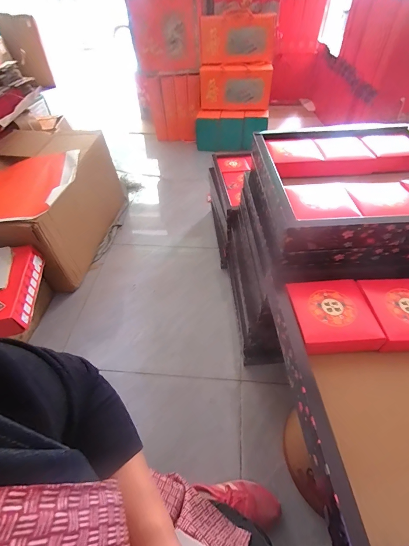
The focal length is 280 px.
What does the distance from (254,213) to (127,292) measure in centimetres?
61.7

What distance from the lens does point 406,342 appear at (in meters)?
0.447

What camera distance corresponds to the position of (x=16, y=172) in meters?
1.111

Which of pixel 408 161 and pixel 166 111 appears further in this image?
pixel 166 111

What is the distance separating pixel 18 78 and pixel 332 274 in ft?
6.171

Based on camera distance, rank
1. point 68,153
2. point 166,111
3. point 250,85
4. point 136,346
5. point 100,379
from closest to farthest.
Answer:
point 100,379
point 136,346
point 68,153
point 250,85
point 166,111

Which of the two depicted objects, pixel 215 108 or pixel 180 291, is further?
pixel 215 108

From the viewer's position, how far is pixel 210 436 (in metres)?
0.758

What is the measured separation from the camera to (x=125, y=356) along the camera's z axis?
0.905m

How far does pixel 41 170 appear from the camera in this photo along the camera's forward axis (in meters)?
1.108

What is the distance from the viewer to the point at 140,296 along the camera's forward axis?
1091mm

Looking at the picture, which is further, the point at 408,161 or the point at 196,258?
the point at 196,258

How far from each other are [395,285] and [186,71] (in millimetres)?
2010

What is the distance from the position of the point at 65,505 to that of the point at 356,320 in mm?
452

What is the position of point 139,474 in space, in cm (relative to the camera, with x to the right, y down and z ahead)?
(-7.0, 21.4, 29.6)

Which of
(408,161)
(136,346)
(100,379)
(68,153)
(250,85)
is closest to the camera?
(100,379)

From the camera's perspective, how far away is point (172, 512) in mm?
377

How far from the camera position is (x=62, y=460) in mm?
182

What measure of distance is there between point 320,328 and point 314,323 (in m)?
0.012

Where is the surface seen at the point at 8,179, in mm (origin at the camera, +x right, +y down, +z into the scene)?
(-768, -365, 1089)

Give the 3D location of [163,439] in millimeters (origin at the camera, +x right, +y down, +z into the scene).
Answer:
(-111, 451, 752)

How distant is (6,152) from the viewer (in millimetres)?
1310

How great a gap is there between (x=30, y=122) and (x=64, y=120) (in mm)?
562
